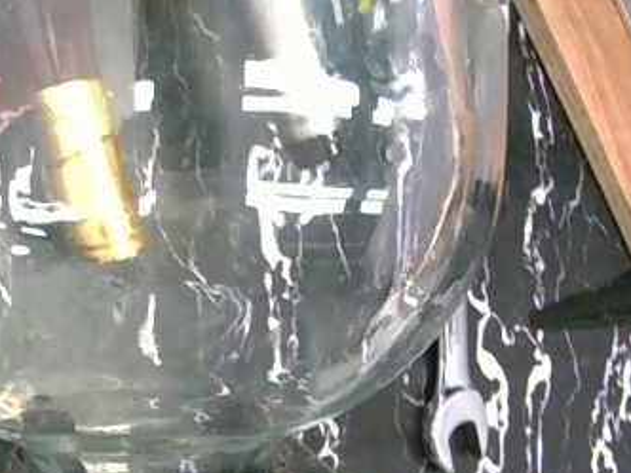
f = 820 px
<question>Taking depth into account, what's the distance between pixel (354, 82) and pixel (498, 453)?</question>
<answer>16.3 inches</answer>
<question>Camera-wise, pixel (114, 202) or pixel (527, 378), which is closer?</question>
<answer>pixel (114, 202)</answer>
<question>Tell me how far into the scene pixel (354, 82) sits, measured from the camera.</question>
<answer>3.4 inches</answer>
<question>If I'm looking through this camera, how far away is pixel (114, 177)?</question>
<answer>3.1 inches</answer>
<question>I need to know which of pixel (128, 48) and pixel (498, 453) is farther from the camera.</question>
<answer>pixel (498, 453)</answer>
